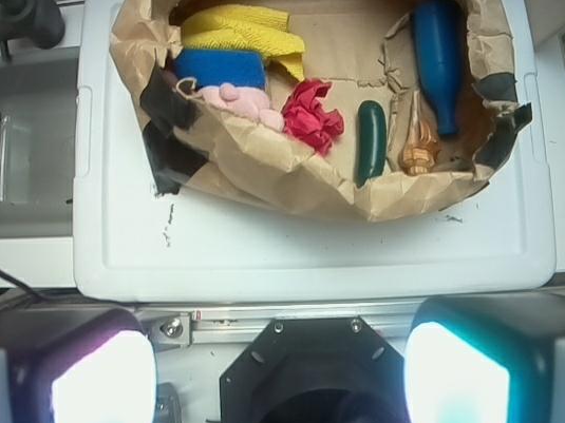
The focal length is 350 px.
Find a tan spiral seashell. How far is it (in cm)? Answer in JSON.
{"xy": [418, 143], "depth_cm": 26.9}
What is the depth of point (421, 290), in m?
0.28
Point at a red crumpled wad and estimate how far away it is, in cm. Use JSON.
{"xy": [313, 115], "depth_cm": 25.9}
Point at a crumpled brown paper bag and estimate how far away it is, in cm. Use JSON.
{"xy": [266, 159], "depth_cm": 18.8}
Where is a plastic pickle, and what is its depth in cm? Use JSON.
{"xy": [370, 141], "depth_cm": 27.6}
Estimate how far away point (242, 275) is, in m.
0.29
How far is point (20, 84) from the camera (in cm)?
36.7
